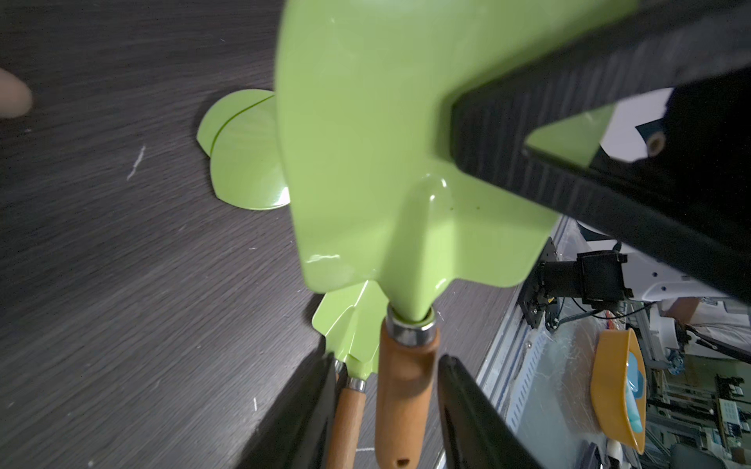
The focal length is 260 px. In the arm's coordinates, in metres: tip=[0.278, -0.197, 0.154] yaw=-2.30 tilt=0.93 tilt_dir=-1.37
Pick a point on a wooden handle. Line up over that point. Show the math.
Wooden handle: pixel (394, 376)
Going straight down, the gripper lands at: (382, 373)
Offset right in the picture ~ -0.008 m (measured in the arm's xy plane; from this camera angle, the point appears right of the landing spot)
Offset up in the picture ~ 0.004 m
Picture right, in the arm's axes = (cos(yaw), sin(yaw)) = (cos(-2.30), sin(-2.30)) = (-0.666, -0.746)
Picture up, in the arm's axes = (-sin(yaw), cos(yaw)) = (0.746, -0.666)
Move = offset right * picture right + offset up * picture up = -0.008 * (-0.666, -0.746) + 0.004 * (0.746, -0.666) = (0.008, 0.003) m
Goal = tip + move = (0.278, -0.197) + (0.008, 0.003) = (0.286, -0.194) m
Distance to move = sqrt(0.008**2 + 0.003**2) = 0.009 m
Lined up already (within 0.02 m)? 0.009 < 0.02, so yes
